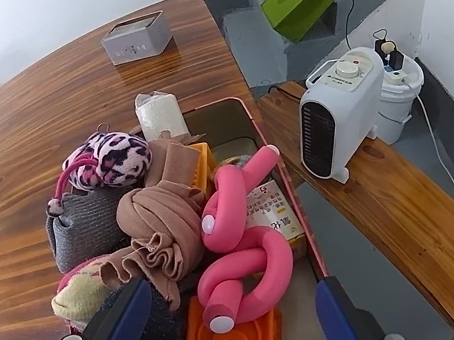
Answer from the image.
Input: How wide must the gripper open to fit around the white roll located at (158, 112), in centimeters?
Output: 3.5 centimeters
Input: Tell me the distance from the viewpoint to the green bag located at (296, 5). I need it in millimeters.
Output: 911 millimeters
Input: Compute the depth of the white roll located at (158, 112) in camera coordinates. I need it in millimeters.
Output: 231 millimeters
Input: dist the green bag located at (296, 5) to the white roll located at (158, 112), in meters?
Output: 0.995 meters
